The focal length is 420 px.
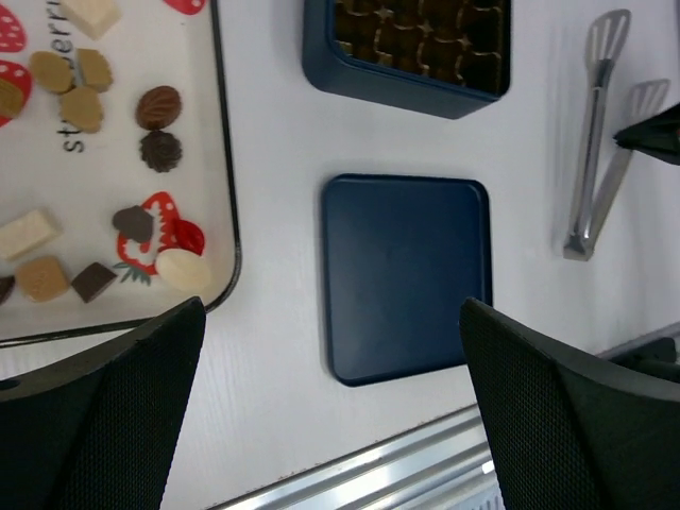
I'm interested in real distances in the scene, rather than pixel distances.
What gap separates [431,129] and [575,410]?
0.373m

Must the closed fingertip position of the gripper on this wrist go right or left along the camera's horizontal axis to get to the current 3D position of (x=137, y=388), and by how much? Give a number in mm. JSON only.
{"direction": "left", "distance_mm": 45}

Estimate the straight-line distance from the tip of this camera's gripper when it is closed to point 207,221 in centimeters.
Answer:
19.9

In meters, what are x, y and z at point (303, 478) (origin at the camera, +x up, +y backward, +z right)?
(-0.188, -0.352, -0.032)

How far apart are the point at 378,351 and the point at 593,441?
1.033 feet

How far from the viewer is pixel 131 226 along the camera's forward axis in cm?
27.9

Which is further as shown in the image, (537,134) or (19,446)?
(537,134)

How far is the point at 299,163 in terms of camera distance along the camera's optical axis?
352mm

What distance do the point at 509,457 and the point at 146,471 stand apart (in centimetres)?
9.3

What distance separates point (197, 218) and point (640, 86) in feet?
2.006

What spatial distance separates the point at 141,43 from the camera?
29.9 cm

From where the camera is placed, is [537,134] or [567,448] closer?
[567,448]

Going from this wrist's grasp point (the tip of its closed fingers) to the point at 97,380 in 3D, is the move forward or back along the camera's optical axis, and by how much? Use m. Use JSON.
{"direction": "back", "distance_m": 0.068}

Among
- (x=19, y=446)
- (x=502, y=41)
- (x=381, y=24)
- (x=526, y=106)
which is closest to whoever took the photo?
(x=19, y=446)

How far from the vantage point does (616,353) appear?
531 millimetres

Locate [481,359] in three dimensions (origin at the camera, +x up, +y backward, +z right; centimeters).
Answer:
(-3.2, -12.8, 4.3)

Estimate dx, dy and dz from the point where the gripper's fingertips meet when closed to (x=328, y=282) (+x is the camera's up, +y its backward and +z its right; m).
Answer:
(-0.003, -0.211, -0.007)

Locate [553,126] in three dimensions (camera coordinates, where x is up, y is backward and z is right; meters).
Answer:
(0.154, -0.489, 0.251)

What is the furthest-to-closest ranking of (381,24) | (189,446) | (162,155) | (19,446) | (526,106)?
(526,106) > (381,24) > (189,446) > (162,155) > (19,446)

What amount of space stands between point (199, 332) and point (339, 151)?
26.1 centimetres

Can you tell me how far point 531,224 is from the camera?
472mm

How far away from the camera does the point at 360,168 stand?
378 mm

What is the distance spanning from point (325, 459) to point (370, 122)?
0.303m

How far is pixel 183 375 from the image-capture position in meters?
0.127

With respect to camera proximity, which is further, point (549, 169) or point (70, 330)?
point (549, 169)

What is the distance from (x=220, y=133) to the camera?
0.322m

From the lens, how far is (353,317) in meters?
0.372
